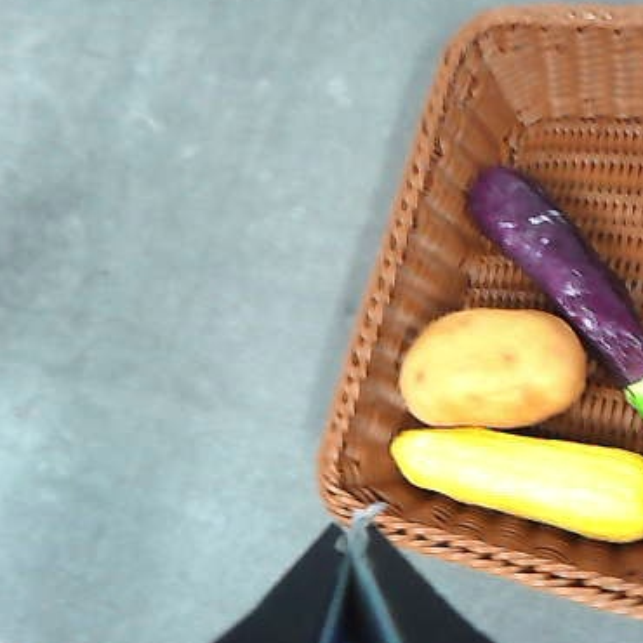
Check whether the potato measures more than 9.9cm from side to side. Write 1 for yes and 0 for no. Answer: 0
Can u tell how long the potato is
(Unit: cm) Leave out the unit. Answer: 8.9
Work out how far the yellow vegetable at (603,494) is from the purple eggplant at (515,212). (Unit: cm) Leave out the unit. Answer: 15.0
